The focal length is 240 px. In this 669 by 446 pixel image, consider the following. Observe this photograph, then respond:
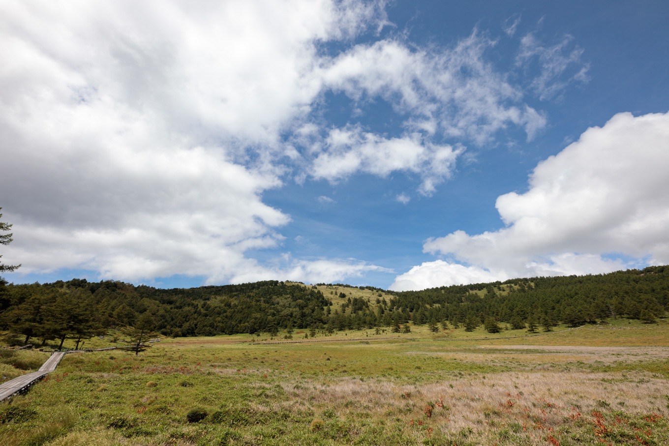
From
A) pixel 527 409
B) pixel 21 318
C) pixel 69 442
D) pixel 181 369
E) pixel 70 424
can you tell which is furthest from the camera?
pixel 21 318

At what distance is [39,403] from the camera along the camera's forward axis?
49.7 ft

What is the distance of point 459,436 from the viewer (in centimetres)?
1255

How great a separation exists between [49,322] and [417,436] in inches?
2956

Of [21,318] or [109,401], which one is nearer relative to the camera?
[109,401]

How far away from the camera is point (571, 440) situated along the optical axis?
1140 centimetres

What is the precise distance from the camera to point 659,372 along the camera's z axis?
1056 inches

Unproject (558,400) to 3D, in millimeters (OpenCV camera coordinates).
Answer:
(16410, 13006, 17422)

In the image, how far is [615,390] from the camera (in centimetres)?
1970

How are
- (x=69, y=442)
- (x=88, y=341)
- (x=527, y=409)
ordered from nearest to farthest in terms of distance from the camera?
(x=69, y=442), (x=527, y=409), (x=88, y=341)

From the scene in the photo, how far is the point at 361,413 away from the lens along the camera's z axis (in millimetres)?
16500

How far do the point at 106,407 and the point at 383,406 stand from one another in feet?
62.1

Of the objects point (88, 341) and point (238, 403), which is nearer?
point (238, 403)

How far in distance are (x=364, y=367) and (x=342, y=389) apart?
60.1ft

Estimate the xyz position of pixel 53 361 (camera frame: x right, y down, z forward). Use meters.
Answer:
(-35.78, 17.62, 30.33)

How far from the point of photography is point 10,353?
104ft

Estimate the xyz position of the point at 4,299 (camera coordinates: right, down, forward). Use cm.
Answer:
(-6335, 1472, 4562)

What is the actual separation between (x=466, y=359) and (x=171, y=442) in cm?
4961

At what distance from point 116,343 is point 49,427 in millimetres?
84242

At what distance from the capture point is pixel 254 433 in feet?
42.6

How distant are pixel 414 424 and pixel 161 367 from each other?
3427 centimetres

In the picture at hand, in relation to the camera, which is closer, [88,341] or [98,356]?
[98,356]

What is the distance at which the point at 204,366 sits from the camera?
3512 centimetres
